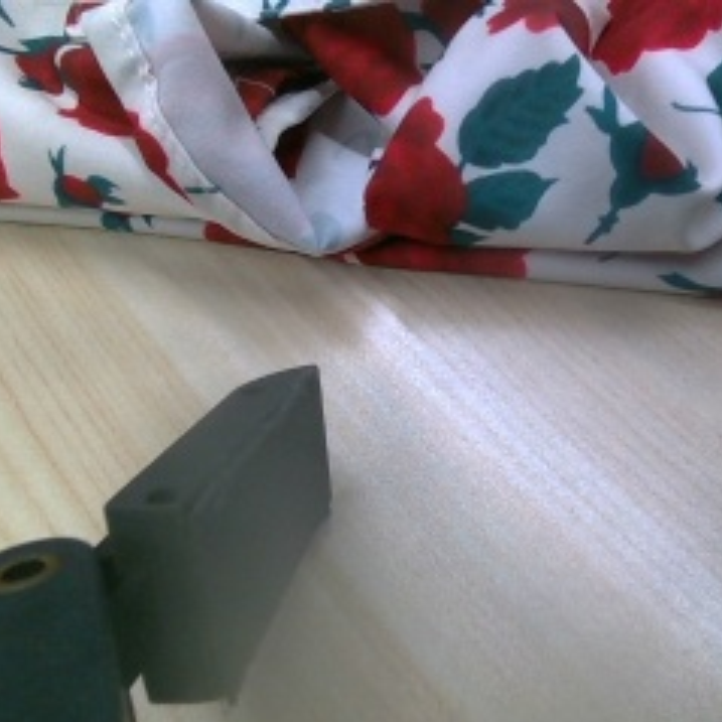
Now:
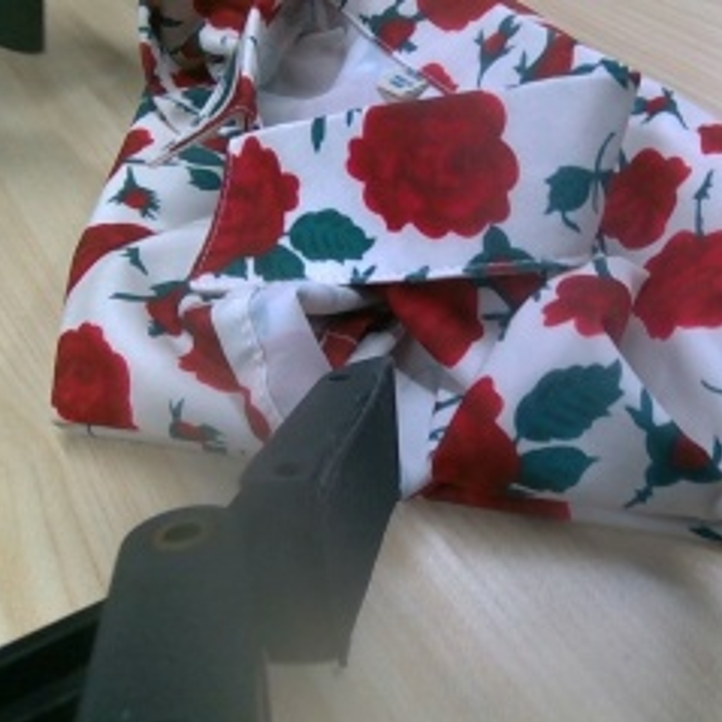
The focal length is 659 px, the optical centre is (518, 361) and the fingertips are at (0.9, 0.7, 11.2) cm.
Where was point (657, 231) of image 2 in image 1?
out of view
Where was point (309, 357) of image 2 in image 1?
[209, 70]
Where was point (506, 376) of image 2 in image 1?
[446, 92]
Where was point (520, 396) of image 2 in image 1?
[463, 112]
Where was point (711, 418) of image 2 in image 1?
[684, 139]
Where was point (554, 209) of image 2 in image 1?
out of view
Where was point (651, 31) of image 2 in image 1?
out of view
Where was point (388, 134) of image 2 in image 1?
out of view
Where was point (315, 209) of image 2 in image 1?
out of view
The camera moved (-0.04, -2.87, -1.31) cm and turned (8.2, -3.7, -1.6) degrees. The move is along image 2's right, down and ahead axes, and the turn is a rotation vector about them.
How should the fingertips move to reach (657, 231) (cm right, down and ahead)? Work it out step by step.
Same point in image 1: out of view, so can't triangulate
Estimated depth ≈ 13.9 cm
Right of the camera = (x − centre x) × depth / focal length = (657 − 518) × 13.9 / 659 = 2.9 cm
Down from the camera = (y − centre y) × depth / focal length = (231 − 361) × 13.9 / 659 = -2.7 cm
Offset = (right, down, depth) − fingertips = (2.9, -2.7, 13.9) − (0.9, 0.7, 11.2) = (2.0, -3.4, 2.7) cm
Between the fingers? no
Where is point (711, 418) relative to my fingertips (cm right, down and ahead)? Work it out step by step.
Same point in image 1: (684, 139)
Lens distortion: small
Without the rotation = (684, 139) rotated by (-8.2, 3.7, 1.6) degrees = (728, 242)
Disparity in y = 242 − 418 = -176 px
Pixels from centre = 242 − 361 = -119 px
Depth = (focal length × move down − pixels from centre × move ahead) / disparity = (659 × (-2.87) − (-119) × (-1.31)) / (-176) = (-1891.33 − 155.89) / (-176) = -2047.22 / (-176) = 11.6 cm
Right of the camera = (x − centre x) × depth / focal length = (711 − 518) × 11.6 / 659 = 3.4 cm
Down from the camera = (y − centre y) × depth / focal length = (418 − 361) × 11.6 / 659 = 1.0 cm
Offset = (right, down, depth) − fingertips = (3.4, 1.0, 11.6) − (0.9, 0.7, 11.2) = (2.5, 0.3, 0.4) cm
Between the fingers? maybe
